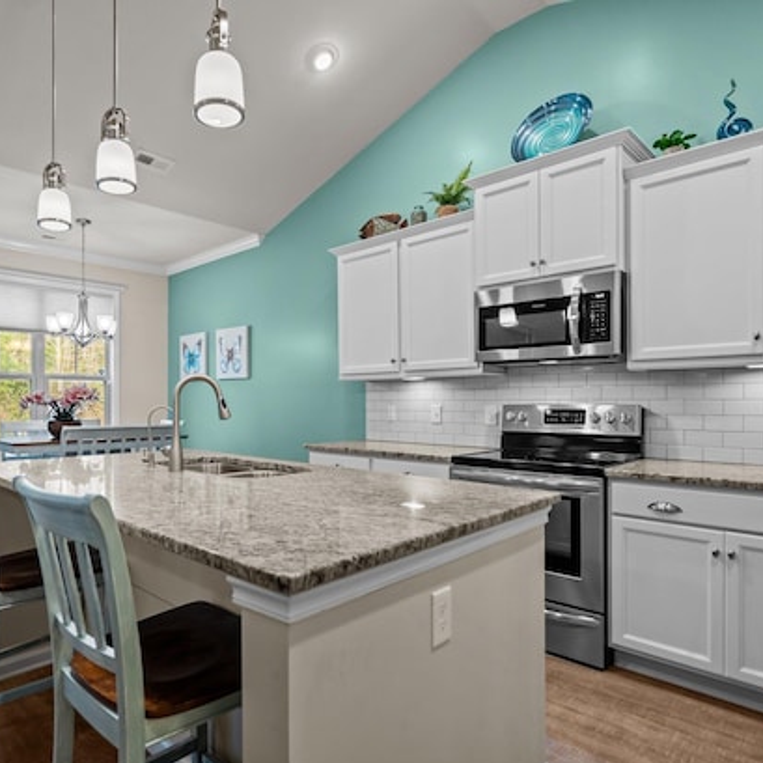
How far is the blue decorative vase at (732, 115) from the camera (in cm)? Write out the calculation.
Endpoints: (732, 78), (732, 137)
Actual span ≈ 24.9 cm
Apparent span = 137 - 78 = 59 px
Focal length ≈ 580 px
Depth = focal length * actual span / apparent span = 580 * 24.9 / 59 = 244.8 cm
